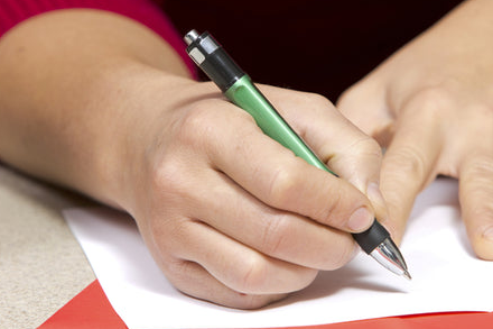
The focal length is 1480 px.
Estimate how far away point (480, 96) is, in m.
0.70
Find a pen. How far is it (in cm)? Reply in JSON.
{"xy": [279, 133], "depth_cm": 55.8}
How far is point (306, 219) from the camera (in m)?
0.55
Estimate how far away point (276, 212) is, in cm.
54.7
